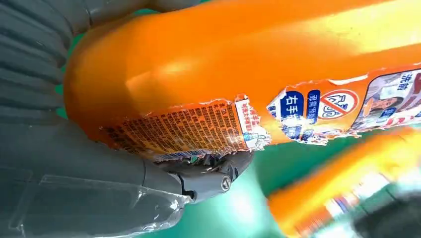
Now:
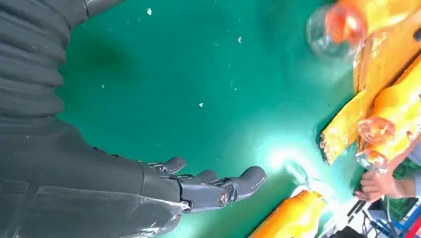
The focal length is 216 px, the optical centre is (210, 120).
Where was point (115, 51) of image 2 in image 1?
out of view
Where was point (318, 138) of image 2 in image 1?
out of view
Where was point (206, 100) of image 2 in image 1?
out of view
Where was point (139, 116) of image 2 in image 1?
out of view
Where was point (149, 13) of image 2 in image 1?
out of view
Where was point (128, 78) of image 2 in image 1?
out of view
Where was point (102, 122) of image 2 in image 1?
out of view
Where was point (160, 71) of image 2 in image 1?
out of view
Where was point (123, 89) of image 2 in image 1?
out of view
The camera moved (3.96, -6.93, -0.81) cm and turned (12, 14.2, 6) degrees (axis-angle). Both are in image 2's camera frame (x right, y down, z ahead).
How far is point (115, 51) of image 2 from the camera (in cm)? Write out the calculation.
Same point in image 1: out of view, so can't triangulate
Depth by eye ≈ 16.7 cm
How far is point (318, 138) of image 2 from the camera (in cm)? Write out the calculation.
Same point in image 1: out of view, so can't triangulate
Depth by eye ≈ 41.4 cm
